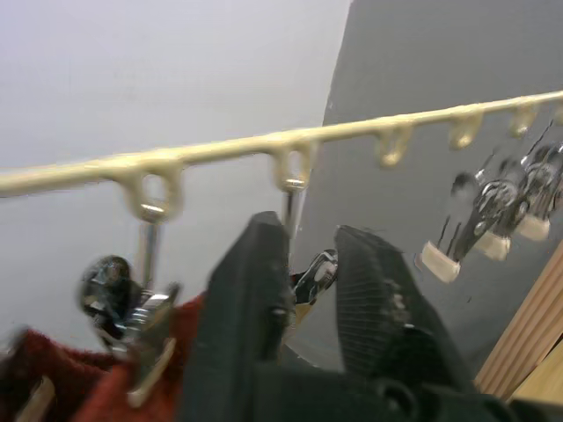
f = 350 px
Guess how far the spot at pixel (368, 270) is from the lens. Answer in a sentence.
The z-distance from the camera to the spot at pixel (368, 270) is 8.0 cm.
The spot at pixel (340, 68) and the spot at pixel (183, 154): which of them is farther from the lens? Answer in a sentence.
In terms of distance to the camera, between the spot at pixel (340, 68) and the spot at pixel (183, 154) the larger belongs to the spot at pixel (340, 68).
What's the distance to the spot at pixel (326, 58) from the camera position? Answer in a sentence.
The spot at pixel (326, 58) is at a depth of 90.1 cm.
